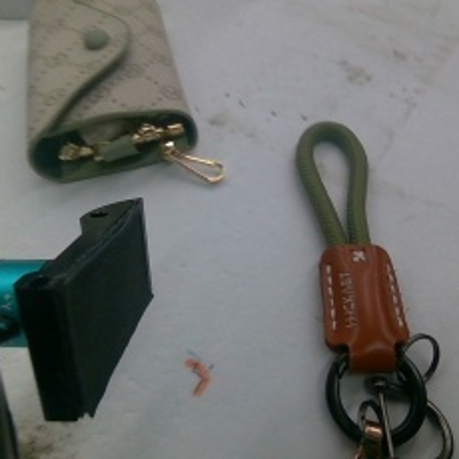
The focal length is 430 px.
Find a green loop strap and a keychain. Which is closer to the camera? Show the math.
Green loop strap: pixel (334, 134), depth ≈ 18.5 cm
Keychain: pixel (366, 332), depth ≈ 12.4 cm
Compare the depths: 12.4 < 18.5
Answer: keychain
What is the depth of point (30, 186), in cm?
16.8
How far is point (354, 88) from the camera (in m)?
0.21
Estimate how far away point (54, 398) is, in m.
0.07
